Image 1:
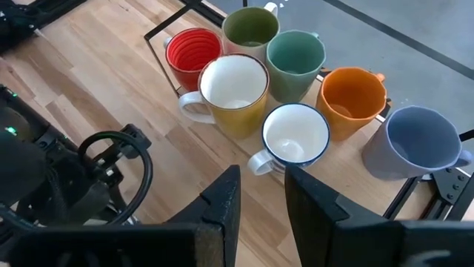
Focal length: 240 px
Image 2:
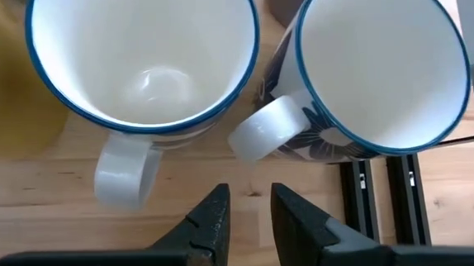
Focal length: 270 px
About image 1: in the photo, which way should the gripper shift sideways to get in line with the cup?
right
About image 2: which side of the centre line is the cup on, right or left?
left
